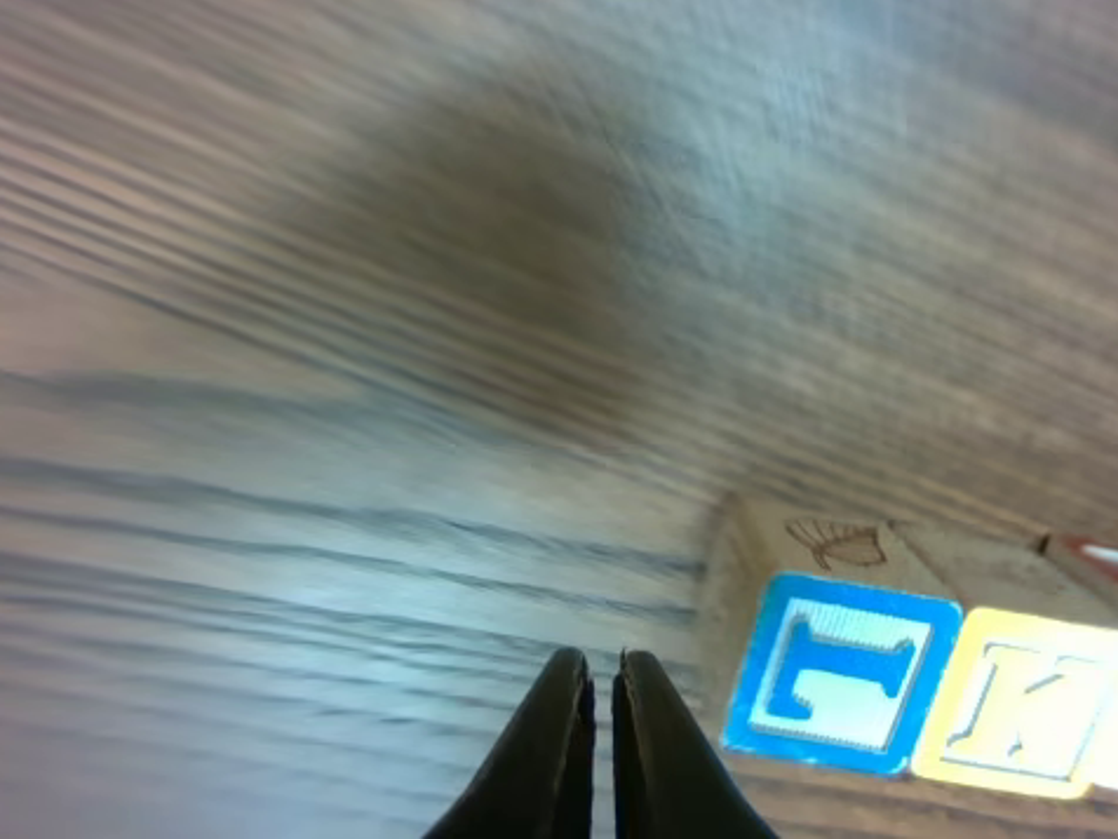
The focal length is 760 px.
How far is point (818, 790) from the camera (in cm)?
15.2
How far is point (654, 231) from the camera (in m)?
0.123
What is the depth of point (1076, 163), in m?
0.123
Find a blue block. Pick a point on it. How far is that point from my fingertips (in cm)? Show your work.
Where the fingertips would meet: pixel (597, 692), depth ≈ 9.5 cm
Blue block: pixel (853, 642), depth ≈ 10.9 cm
Forward = object depth - fingertip depth = 10.9 - 9.5 = 1.4 cm
Right of the fingertips ≈ 3.7 cm
Down from the fingertips ≈ -0.2 cm
Straight-line distance = √(forward² + right² + down²) = √(1.4² + 3.7² + (-0.2)²) = 4.0 cm
